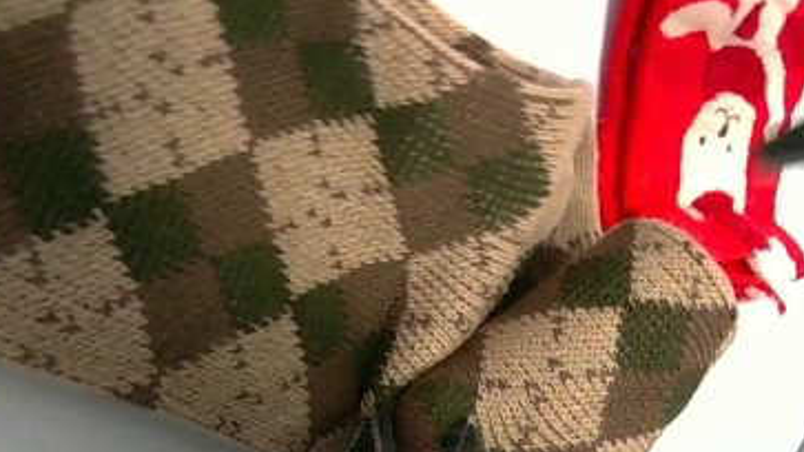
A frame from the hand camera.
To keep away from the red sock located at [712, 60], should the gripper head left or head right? Left
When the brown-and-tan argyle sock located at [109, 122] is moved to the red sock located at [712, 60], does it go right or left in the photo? Right
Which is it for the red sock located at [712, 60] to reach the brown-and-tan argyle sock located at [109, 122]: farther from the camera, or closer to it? Closer
